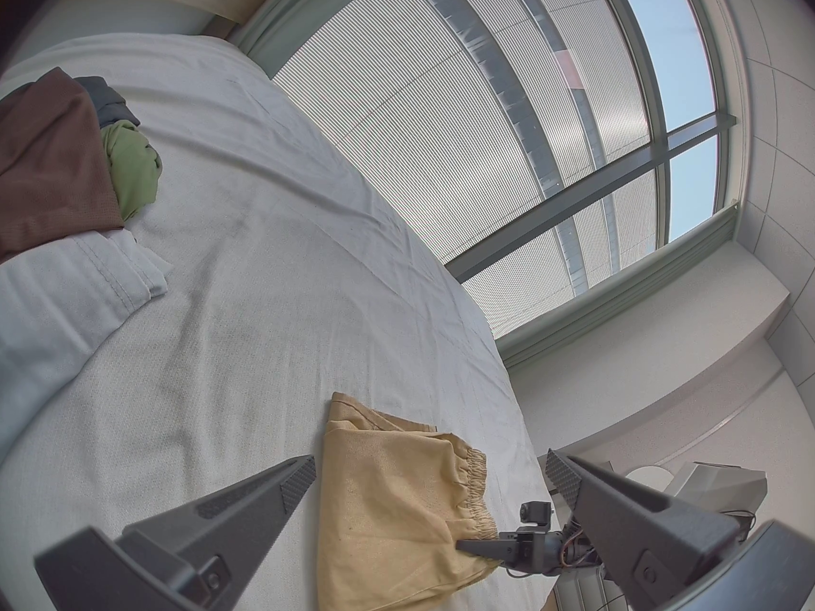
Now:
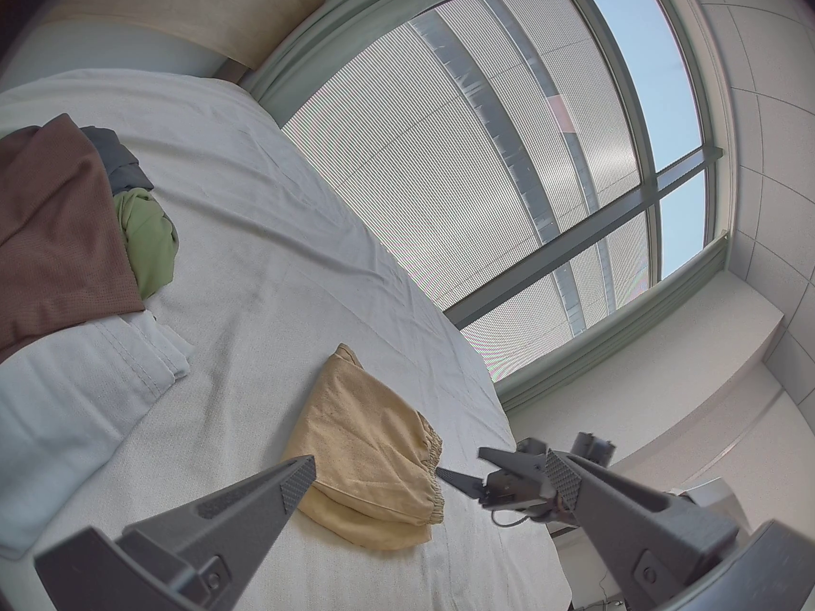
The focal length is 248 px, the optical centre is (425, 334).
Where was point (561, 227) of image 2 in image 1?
[566, 184]
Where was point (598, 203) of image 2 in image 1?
[606, 161]
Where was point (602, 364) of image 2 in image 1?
[604, 325]
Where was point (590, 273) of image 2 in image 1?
[595, 235]
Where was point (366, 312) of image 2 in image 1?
[360, 251]
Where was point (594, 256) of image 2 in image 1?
[599, 216]
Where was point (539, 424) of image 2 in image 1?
[538, 382]
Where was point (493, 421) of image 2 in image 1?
[494, 373]
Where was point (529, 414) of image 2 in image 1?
[528, 372]
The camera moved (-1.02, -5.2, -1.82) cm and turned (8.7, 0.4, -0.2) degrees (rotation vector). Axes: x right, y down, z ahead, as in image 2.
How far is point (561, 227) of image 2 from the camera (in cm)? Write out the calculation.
In image 1: (566, 184)
Lens distortion: too large to triangulate
Depth by eye ≈ 129.7 cm
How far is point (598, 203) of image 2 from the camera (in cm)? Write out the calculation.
In image 1: (606, 161)
Lens distortion: too large to triangulate
Depth by eye ≈ 121.8 cm
